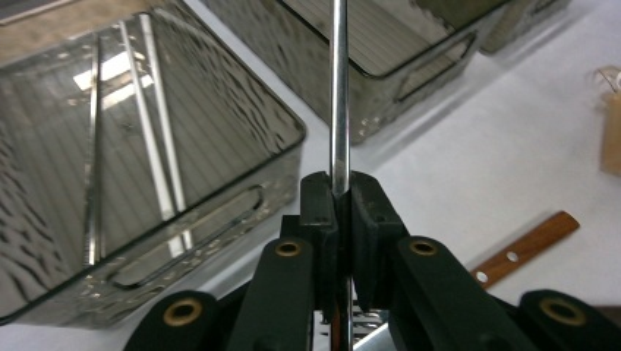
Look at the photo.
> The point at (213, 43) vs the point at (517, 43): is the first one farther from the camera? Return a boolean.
False
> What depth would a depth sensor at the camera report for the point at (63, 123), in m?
0.248 m
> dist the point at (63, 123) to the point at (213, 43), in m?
0.146 m
